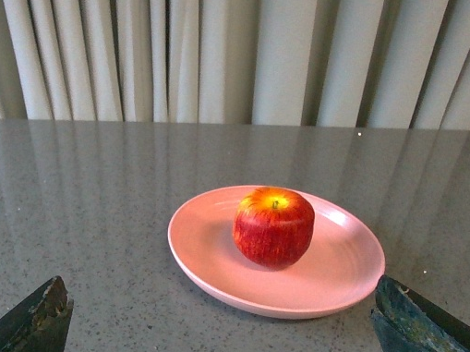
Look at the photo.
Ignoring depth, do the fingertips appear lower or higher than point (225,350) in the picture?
The fingertips are higher in the picture.
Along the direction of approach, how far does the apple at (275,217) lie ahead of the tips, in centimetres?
The along-axis distance from the fingertips to the apple at (275,217) works out to 18.0 centimetres.
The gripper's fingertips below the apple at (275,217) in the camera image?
Yes.
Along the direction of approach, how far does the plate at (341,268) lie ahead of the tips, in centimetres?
The along-axis distance from the fingertips to the plate at (341,268) works out to 18.2 centimetres.
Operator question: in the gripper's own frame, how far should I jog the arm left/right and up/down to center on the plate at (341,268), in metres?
In the end effector's frame, pointing the fingers straight at the plate at (341,268) calls for a shift of 0.136 metres to the right and 0.148 metres down.
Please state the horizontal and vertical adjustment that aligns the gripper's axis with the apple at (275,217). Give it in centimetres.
The in-plane displacement from the gripper axis to the apple at (275,217) amounts to 6.9 centimetres to the right and 9.2 centimetres down.
